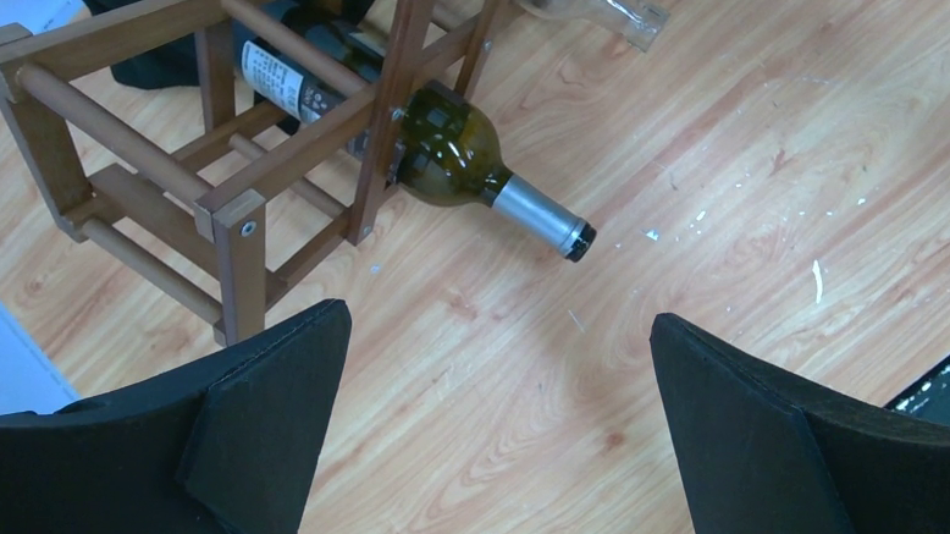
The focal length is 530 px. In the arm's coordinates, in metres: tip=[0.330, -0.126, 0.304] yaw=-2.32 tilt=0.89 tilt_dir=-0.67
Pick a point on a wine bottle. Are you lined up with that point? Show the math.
Wine bottle: at (449, 170)
Where the gripper would land, going straight down: (535, 279)
Gap right in the picture ≈ -0.052 m
Gap up in the picture ≈ 0.073 m
Picture right, in the arm's axes = (cos(yaw), sin(yaw)) = (cos(-2.32), sin(-2.32)) = (-0.681, -0.732)
Picture up, in the arm's axes = (-sin(yaw), cos(yaw)) = (0.732, -0.681)
Move = gap right * picture right + gap up * picture up = -0.052 * (-0.681, -0.732) + 0.073 * (0.732, -0.681) = (0.089, -0.012) m
Target = tip + move = (0.330, -0.126) + (0.089, -0.012) = (0.419, -0.138) m
Distance to move = sqrt(0.089^2 + (-0.012)^2) = 0.090 m
Lined up (within 0.02 m)? 0.090 >= 0.02, so no
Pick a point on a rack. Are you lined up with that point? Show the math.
Rack: at (32, 64)
Where the gripper would land, going straight down: (535, 279)
Gap right in the picture ≈ -0.191 m
Gap up in the picture ≈ 0.090 m
Picture right, in the arm's axes = (cos(yaw), sin(yaw)) = (cos(-2.32), sin(-2.32)) = (-0.681, -0.732)
Picture up, in the arm's axes = (-sin(yaw), cos(yaw)) = (0.732, -0.681)
Move = gap right * picture right + gap up * picture up = -0.191 * (-0.681, -0.732) + 0.090 * (0.732, -0.681) = (0.196, 0.079) m
Target = tip + move = (0.330, -0.126) + (0.196, 0.079) = (0.526, -0.047) m
Distance to move = sqrt(0.196^2 + 0.079^2) = 0.211 m
Lined up (within 0.02 m)? 0.211 >= 0.02, so no
